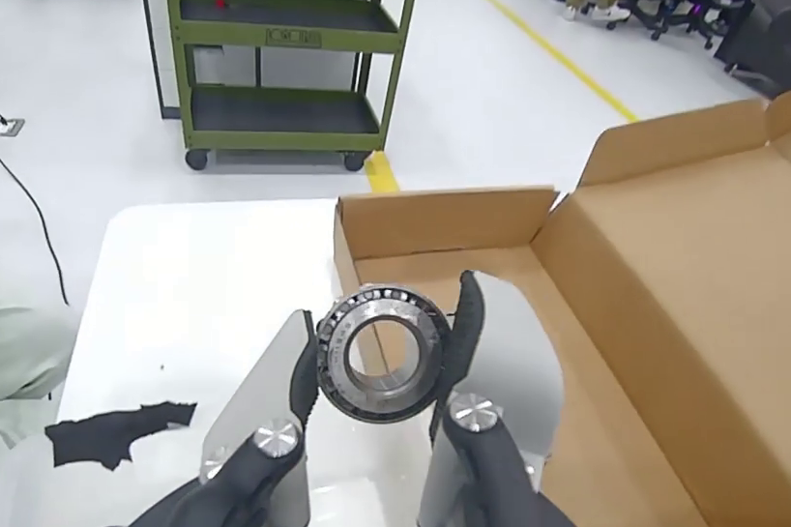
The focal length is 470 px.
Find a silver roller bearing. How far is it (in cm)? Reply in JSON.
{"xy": [394, 396], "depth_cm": 12.3}
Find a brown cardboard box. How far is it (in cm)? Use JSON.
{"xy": [763, 305], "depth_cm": 31.9}
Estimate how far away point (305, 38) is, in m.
1.202
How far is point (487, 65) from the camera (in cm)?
220.4
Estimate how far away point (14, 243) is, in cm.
115.6
